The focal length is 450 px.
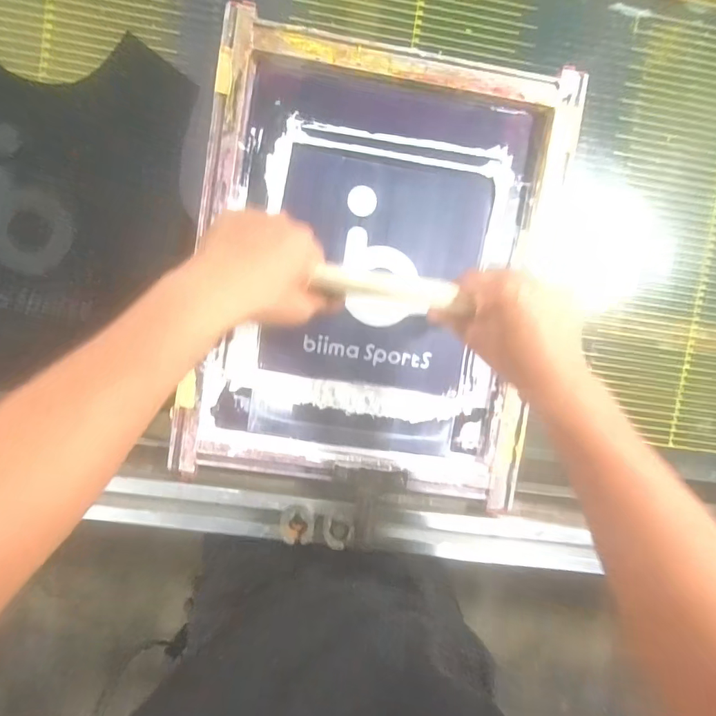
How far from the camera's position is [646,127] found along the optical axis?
1.841 feet

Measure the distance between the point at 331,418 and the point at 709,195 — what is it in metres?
0.539

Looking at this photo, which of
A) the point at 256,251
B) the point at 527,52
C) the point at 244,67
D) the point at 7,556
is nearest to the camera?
the point at 7,556

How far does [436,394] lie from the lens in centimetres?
54.7

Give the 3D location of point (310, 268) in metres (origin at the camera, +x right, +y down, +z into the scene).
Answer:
(-0.039, -0.071, 0.367)

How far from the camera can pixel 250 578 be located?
1.621 ft

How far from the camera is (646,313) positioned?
0.581m

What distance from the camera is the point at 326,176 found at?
519 millimetres

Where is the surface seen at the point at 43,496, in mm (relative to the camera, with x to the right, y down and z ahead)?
(-174, 76, 244)

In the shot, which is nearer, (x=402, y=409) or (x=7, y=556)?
(x=7, y=556)

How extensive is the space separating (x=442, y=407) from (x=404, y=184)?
0.868 ft

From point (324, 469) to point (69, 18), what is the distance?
22.32 inches

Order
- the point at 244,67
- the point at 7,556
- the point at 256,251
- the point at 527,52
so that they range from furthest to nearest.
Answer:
the point at 527,52, the point at 244,67, the point at 256,251, the point at 7,556

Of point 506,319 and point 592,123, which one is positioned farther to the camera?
point 592,123

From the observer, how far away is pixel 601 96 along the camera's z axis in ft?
1.803

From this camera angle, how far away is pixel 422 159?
1.740 feet

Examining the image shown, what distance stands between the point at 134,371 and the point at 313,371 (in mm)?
273

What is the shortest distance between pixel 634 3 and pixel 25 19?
27.04 inches

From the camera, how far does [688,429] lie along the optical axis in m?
0.595

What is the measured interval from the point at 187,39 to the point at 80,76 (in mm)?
125

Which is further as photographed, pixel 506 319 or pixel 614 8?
pixel 614 8

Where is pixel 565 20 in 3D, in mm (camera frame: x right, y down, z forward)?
(242, -393, 544)

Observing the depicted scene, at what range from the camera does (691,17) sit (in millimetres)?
559
